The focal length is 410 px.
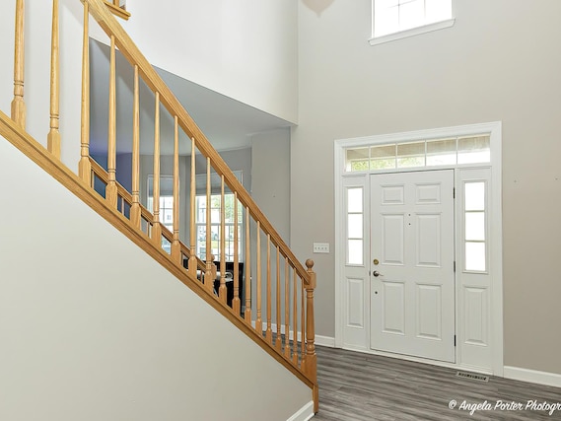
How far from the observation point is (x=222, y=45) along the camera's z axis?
11.8 feet

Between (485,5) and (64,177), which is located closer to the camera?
(64,177)

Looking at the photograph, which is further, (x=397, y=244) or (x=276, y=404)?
(x=397, y=244)

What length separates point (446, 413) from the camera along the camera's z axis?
297cm

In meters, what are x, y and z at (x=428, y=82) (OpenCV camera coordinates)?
(1.49, -1.29, 4.12)

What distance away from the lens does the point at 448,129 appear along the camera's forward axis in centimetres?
401

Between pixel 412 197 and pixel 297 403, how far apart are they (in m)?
2.41

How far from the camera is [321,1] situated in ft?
15.6

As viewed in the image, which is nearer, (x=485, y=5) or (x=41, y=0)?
(x=41, y=0)

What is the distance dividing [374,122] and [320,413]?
2.90 m

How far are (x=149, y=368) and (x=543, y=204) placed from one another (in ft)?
11.5

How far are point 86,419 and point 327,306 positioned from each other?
11.4ft

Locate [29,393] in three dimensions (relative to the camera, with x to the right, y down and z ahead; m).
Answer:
(-0.78, 0.57, 1.26)

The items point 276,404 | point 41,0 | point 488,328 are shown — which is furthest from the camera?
point 488,328

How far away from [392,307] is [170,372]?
3.05 meters

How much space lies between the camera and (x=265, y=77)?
428 cm

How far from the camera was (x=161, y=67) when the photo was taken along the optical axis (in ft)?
9.78

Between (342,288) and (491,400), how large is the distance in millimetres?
1791

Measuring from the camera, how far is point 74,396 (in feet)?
4.57

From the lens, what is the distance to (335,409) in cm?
303

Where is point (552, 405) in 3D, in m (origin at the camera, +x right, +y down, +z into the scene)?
(2.06, 1.48, 3.11)

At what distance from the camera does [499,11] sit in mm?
3798

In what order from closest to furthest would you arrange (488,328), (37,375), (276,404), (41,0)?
(37,375)
(41,0)
(276,404)
(488,328)
